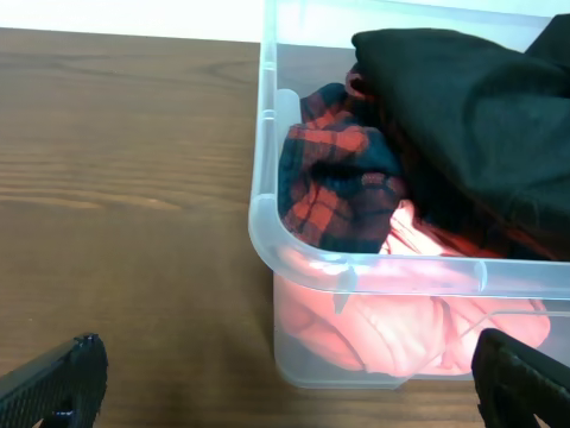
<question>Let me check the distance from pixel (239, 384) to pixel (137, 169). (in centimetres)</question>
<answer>21.3 cm.</answer>
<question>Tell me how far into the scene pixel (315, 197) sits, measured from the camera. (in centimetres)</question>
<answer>22.0 cm.</answer>
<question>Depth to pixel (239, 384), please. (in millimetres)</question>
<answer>222 mm.</answer>
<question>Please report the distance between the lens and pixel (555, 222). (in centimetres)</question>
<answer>13.2 cm.</answer>
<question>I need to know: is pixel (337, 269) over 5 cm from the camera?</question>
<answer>Yes.</answer>
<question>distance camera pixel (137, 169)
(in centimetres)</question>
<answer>34.4 cm.</answer>
